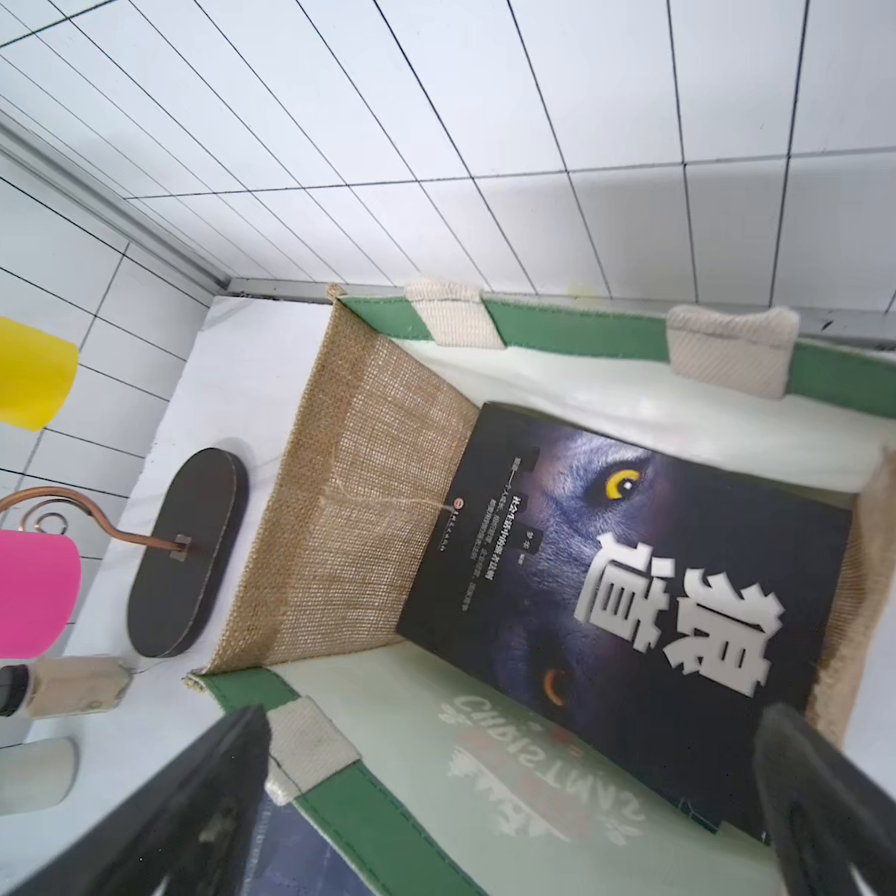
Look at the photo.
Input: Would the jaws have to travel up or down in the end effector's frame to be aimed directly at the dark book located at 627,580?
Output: Go down.
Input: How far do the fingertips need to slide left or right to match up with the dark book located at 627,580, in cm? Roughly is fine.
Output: Approximately 6 centimetres to the right.
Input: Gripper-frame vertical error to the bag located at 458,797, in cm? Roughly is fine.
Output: The gripper should go 13 centimetres down.
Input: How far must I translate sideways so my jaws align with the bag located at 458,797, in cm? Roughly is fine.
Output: My estimate is 2 centimetres to the left.
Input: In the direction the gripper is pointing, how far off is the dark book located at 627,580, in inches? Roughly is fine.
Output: Something like 6 inches.
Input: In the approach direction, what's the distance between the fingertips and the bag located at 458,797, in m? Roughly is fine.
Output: The bag located at 458,797: 0.07 metres.
